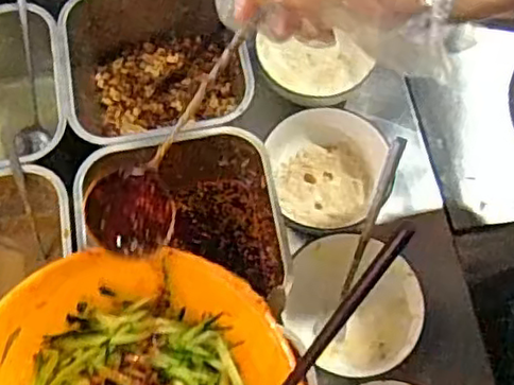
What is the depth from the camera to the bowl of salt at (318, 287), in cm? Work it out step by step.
Edges: (348, 234), (348, 379)
Physical span across the view ≈ 12.3 cm
Span in the image = 379 - 234 = 145 px
Focal length ≈ 690 px
Depth = focal length · physical span / span in the image = 690 · 12.3 / 145 = 58.5 cm
